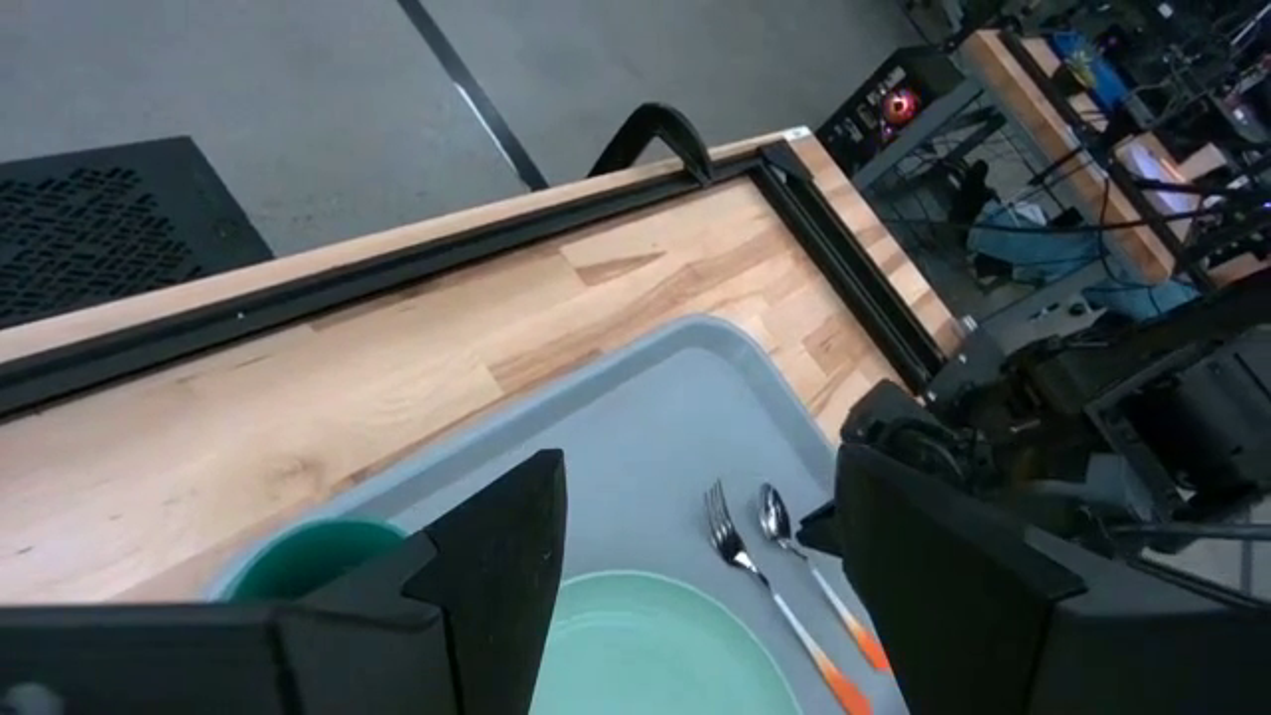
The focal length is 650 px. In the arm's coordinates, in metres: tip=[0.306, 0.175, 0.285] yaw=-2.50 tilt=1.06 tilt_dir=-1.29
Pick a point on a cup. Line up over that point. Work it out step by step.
Cup: at (308, 563)
Where the gripper would land: (350, 690)
Gap right in the image ≈ -0.041 m
Gap up in the image ≈ 0.034 m
Image right, in the arm's axes = (cos(yaw), sin(yaw)) = (cos(-2.50), sin(-2.50)) = (-0.801, -0.598)
Image up, in the arm's axes = (-sin(yaw), cos(yaw)) = (0.598, -0.801)
Move = gap right * image right + gap up * image up = -0.041 * (-0.801, -0.598) + 0.034 * (0.598, -0.801) = (0.053, -0.003) m
New position = tip + move = (0.306, 0.175) + (0.053, -0.003) = (0.359, 0.172) m
Distance to move = sqrt(0.053^2 + (-0.003)^2) = 0.053 m
Lined up before moving (within 0.02 m)? 0.053 >= 0.02, so no
